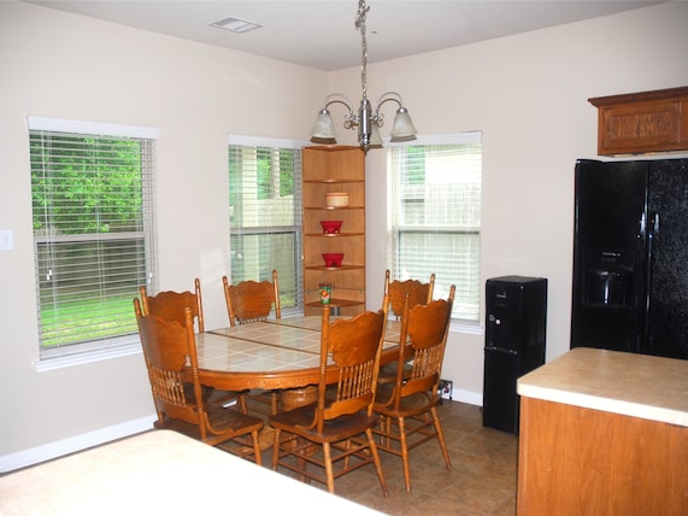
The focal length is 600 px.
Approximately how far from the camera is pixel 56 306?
3729mm

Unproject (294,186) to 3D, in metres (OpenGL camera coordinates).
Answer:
(-0.43, 0.62, -5.20)

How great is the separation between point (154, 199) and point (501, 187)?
249 centimetres

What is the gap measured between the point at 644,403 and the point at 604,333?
6.74 ft

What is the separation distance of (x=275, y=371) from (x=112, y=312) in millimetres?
1783

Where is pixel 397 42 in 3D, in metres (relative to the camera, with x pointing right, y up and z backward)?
(0.39, 1.58, -4.46)

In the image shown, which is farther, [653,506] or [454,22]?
[454,22]

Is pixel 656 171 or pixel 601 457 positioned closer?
pixel 601 457

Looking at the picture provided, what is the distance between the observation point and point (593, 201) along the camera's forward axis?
11.7 feet

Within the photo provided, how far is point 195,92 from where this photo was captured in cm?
434

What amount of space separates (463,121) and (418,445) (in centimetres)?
247

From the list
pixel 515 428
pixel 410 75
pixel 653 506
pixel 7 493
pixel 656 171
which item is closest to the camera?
pixel 7 493

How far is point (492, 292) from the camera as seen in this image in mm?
4077

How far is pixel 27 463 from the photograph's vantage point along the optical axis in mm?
3526

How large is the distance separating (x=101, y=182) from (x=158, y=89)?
2.51ft

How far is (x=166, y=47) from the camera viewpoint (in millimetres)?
4143

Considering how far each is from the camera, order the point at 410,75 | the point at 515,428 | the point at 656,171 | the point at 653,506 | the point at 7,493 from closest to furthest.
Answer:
the point at 7,493 < the point at 653,506 < the point at 656,171 < the point at 515,428 < the point at 410,75

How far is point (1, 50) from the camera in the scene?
11.0 feet

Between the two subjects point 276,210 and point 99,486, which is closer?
point 99,486

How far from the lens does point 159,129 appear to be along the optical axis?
162 inches

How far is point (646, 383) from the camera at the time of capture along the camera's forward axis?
1.83 m

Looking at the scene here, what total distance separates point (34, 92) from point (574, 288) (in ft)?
11.1

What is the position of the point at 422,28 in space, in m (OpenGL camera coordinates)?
(0.53, 1.56, -4.11)
